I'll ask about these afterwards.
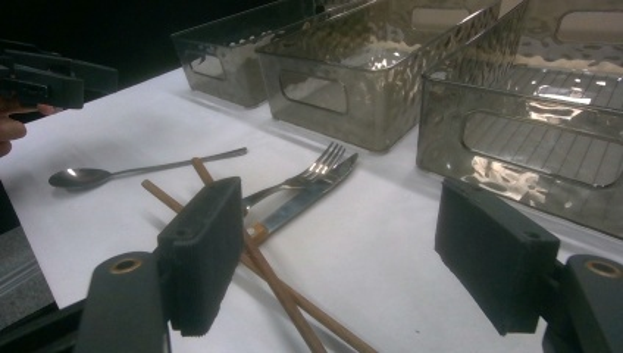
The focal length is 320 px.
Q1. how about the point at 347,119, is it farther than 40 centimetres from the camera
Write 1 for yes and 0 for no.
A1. 0

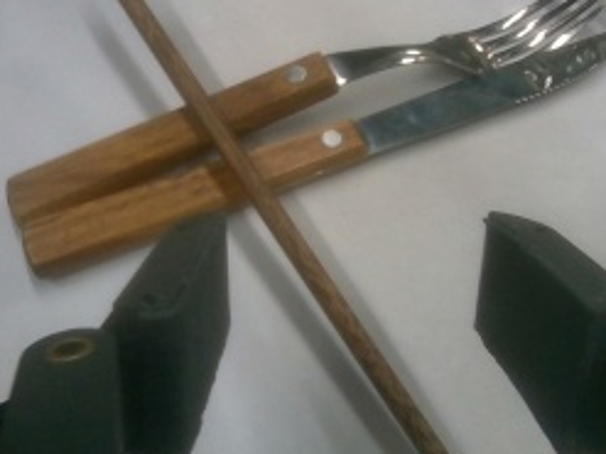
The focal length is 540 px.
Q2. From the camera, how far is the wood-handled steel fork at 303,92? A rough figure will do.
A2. I'd estimate 15 centimetres.

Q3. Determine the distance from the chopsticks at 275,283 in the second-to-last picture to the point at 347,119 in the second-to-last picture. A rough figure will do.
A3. roughly 16 centimetres

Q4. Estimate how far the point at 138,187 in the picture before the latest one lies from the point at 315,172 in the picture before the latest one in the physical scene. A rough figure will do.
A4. 16 centimetres

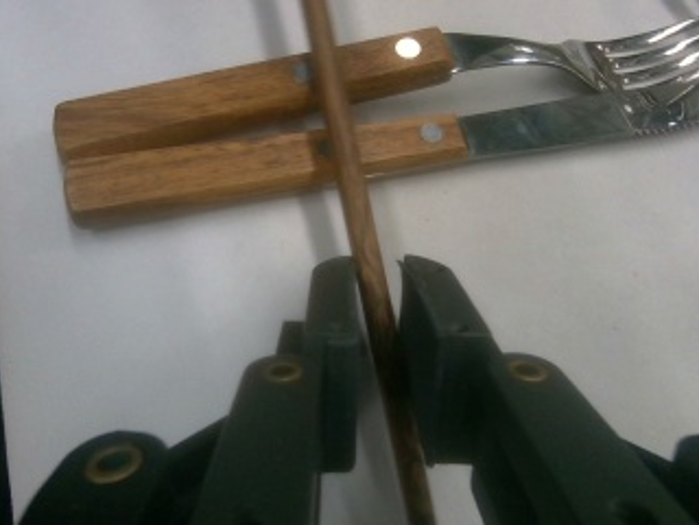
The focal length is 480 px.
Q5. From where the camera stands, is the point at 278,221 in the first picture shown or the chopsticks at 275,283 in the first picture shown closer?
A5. The chopsticks at 275,283 in the first picture shown, I think.

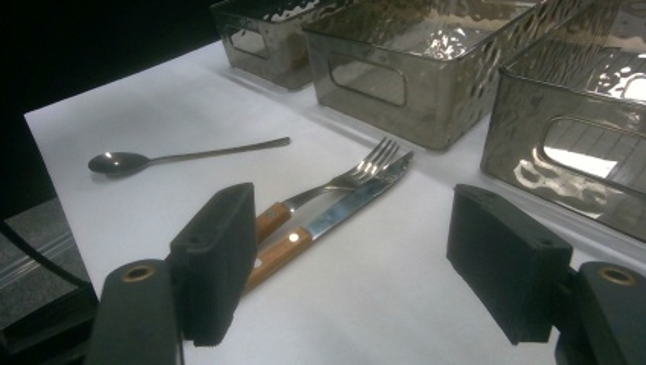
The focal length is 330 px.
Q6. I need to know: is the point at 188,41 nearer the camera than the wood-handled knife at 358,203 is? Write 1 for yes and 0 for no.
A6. 0

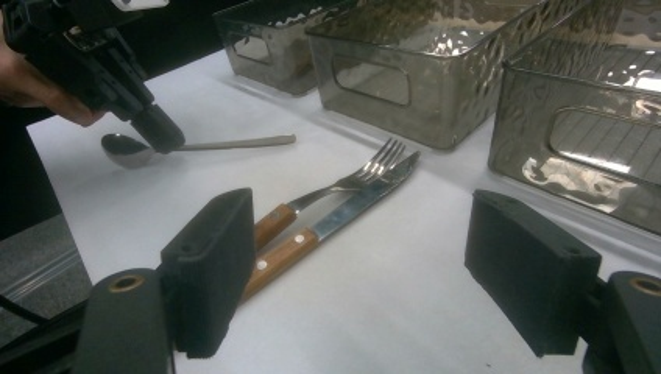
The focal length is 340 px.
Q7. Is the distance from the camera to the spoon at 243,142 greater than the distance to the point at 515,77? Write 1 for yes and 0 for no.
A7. 1

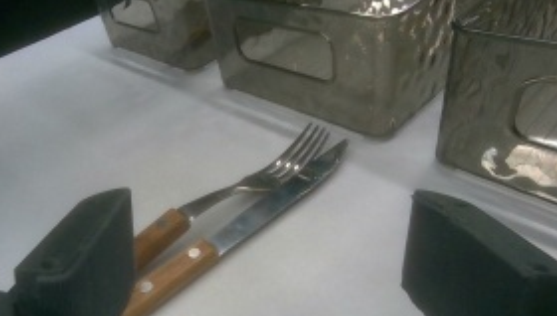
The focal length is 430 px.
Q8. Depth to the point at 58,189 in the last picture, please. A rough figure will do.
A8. The depth is 27 centimetres.

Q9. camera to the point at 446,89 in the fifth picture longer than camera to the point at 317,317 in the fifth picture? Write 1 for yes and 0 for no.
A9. 1

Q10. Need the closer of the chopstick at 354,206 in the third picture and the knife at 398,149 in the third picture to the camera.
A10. The closer one is the chopstick.

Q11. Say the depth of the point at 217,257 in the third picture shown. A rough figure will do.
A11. Maybe 11 centimetres.

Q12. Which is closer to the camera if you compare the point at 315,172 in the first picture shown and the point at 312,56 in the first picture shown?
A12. The point at 315,172 in the first picture shown, it seems.

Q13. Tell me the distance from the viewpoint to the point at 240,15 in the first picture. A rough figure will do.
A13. Roughly 49 centimetres.

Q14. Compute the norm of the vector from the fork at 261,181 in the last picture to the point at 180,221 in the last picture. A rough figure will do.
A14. Estimated: 6 centimetres.

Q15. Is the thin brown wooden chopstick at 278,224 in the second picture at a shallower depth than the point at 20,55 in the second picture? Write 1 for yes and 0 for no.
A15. 1

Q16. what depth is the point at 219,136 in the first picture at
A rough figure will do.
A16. It's 35 centimetres away.

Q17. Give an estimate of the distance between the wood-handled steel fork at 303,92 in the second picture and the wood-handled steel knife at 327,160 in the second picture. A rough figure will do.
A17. Roughly 2 centimetres in a straight line.

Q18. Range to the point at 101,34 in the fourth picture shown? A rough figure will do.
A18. Estimated at 101 centimetres.

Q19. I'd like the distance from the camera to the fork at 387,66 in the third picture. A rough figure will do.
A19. The fork at 387,66 in the third picture sits about 12 centimetres away.

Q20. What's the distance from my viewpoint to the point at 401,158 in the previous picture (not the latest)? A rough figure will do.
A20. 27 centimetres from the camera.

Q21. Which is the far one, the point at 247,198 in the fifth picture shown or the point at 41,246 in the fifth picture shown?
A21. It would be the point at 41,246 in the fifth picture shown.

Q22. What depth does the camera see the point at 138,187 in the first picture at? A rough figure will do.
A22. 29 centimetres.

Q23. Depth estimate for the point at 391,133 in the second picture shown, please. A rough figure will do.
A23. That's 16 centimetres.

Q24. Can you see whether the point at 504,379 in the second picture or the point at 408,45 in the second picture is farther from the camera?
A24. The more distant is the point at 408,45 in the second picture.

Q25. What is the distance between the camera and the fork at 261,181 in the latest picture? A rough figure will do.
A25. It's roughly 25 centimetres from the lens.

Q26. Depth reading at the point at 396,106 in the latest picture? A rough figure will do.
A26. Approximately 26 centimetres.

